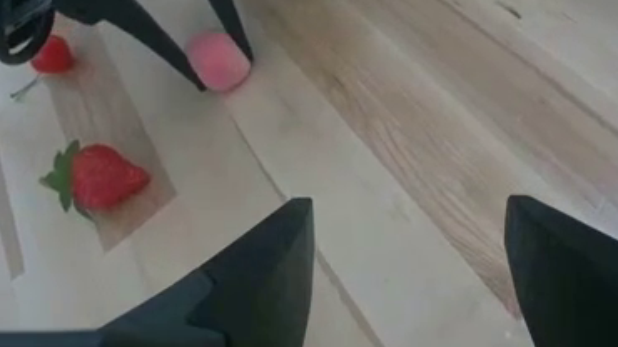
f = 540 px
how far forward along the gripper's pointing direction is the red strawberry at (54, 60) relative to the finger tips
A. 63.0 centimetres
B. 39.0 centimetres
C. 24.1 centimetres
C.
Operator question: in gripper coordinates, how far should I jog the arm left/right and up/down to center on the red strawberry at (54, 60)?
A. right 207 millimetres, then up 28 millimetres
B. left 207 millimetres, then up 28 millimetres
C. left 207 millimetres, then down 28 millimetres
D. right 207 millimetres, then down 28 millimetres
C.
